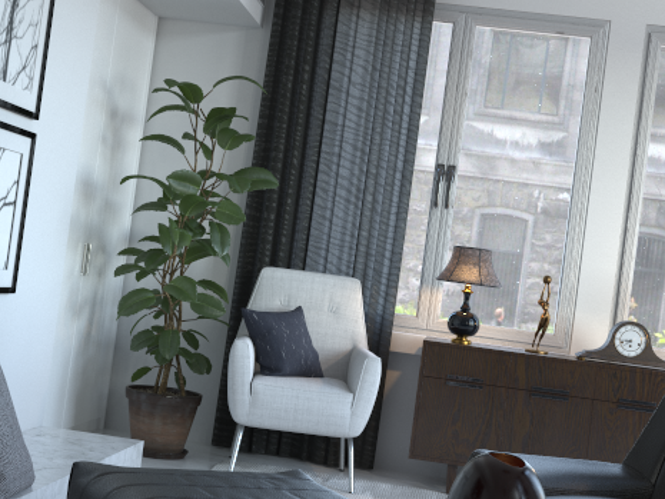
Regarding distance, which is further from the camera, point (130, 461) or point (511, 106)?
point (511, 106)

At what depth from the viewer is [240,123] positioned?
18.8 ft

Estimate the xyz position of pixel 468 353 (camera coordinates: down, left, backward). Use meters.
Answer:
(0.42, -0.55, -5.10)

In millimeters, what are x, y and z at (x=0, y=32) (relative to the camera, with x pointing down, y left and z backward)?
(-638, 974, -3713)

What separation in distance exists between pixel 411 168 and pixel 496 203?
431mm

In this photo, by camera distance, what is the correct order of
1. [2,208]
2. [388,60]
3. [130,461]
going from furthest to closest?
[388,60]
[130,461]
[2,208]

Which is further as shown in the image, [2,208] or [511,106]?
[511,106]

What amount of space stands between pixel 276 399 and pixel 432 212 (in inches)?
49.5

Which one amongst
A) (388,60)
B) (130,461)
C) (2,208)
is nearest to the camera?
(2,208)

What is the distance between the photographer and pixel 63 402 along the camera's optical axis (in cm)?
514

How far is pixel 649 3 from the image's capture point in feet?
18.2

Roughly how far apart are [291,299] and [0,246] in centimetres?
169

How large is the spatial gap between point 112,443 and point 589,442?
190 cm

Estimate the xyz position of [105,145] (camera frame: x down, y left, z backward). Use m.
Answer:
(-0.43, 0.94, -5.25)

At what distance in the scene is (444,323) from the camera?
5598mm

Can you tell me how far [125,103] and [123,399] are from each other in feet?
4.41

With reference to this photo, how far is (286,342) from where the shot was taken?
505cm

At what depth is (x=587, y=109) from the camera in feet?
18.2

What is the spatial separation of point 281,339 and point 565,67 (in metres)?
1.79

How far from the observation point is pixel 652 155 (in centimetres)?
555

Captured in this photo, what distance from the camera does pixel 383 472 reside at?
5513 millimetres

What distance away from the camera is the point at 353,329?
5.38 metres
